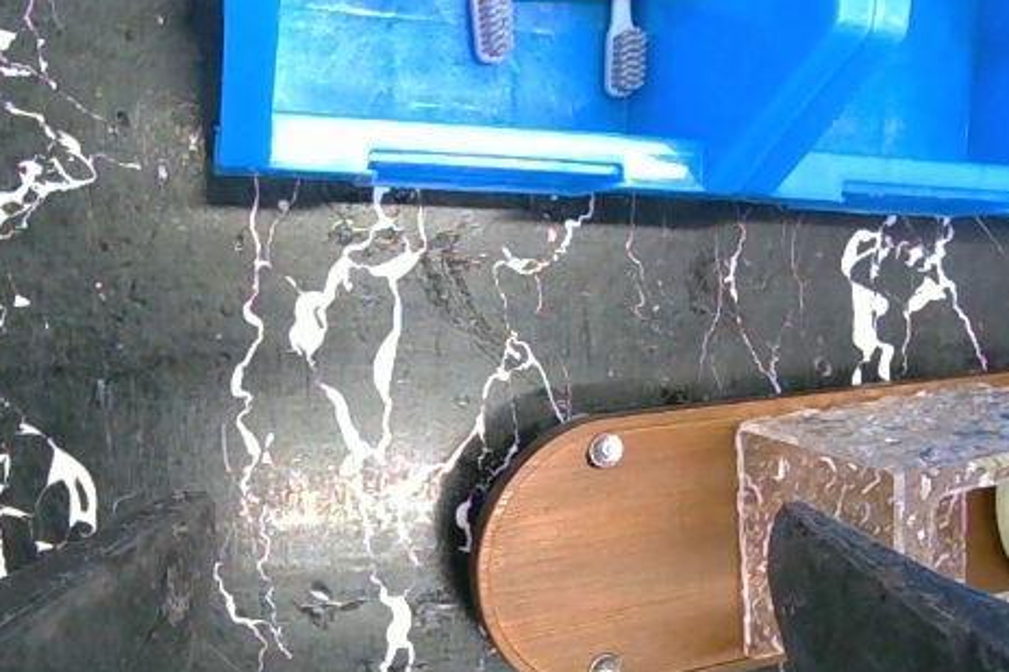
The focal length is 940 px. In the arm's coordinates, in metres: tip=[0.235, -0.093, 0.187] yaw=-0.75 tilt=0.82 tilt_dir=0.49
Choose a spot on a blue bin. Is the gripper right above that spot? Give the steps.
Blue bin: pixel (964, 44)
Going straight down, the gripper lands at: (320, 402)
Offset right in the picture ≈ 0.253 m
Offset up in the picture ≈ 0.136 m
Picture right, in the arm's axes = (cos(yaw), sin(yaw)) = (cos(-0.75), sin(-0.75)) = (0.732, -0.682)
Picture up, in the arm's axes = (-sin(yaw), cos(yaw)) = (0.682, 0.732)
Move = offset right × picture right + offset up × picture up = 0.253 × (0.732, -0.682) + 0.136 × (0.682, 0.732) = (0.278, -0.073) m
New position = tip + move = (0.235, -0.093) + (0.278, -0.073) = (0.513, -0.166) m
Length of the move = √(0.278² + (-0.073)²) = 0.287 m
Lined up (within 0.02 m)? 0.287 ≥ 0.02, so no
